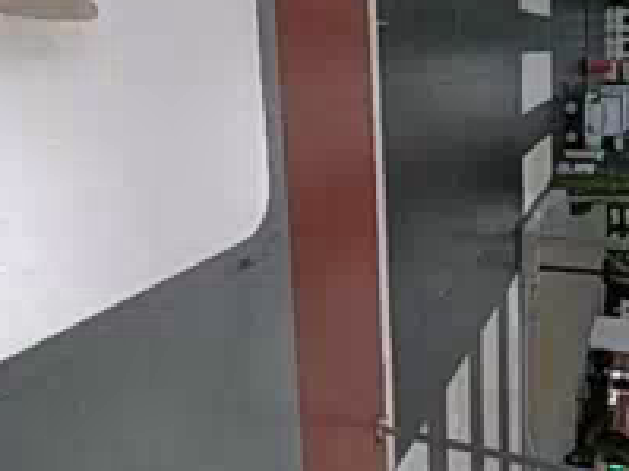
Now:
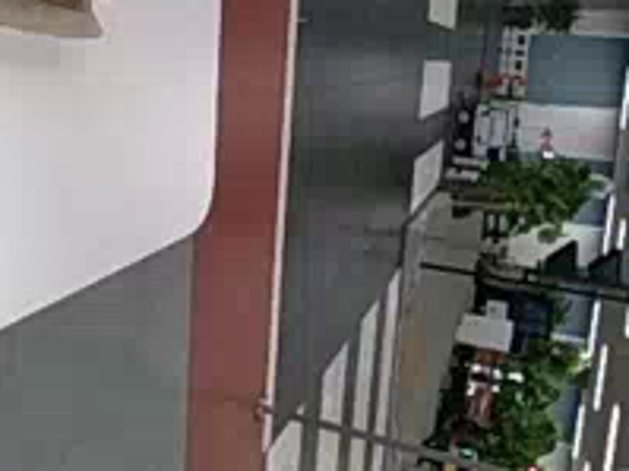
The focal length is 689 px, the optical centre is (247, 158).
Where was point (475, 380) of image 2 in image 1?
[617, 388]
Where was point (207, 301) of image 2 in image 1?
[311, 321]
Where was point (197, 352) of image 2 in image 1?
[306, 374]
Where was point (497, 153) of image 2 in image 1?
[613, 142]
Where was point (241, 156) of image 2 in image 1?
[333, 168]
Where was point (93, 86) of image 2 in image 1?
[103, 78]
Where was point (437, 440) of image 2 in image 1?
[581, 456]
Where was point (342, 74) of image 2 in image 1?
[431, 75]
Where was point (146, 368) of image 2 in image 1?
[254, 393]
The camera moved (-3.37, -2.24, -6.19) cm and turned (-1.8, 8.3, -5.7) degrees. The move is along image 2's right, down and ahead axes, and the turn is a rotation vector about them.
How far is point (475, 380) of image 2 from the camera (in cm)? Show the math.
In image 1: (617, 388)
Lens distortion: small
With the camera's turn undone = (617, 388) rotated by (1.8, -8.3, 5.7) degrees = (473, 379)
Disparity in x = 473 − 475 = -2 px, too small to triangulate
Depth by eye ≈ 1165.7 cm
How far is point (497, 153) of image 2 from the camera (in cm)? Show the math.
In image 1: (613, 142)
Lens distortion: small
With the camera's turn undone = (613, 142) rotated by (1.8, -8.3, 5.7) degrees = (494, 151)
Disparity in x = 494 − 497 = -3 px, too small to triangulate
Depth by eye ≈ 903.8 cm
